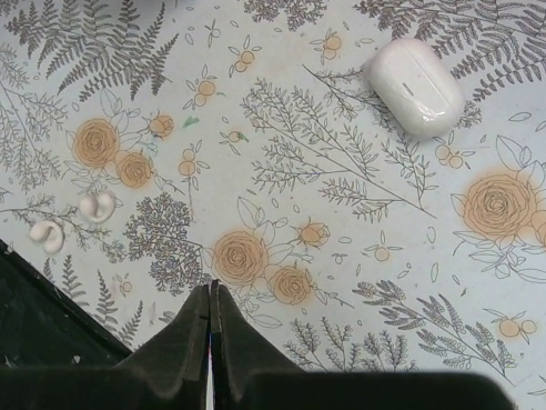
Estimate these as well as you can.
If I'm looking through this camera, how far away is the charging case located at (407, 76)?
Depth: 0.268 meters.
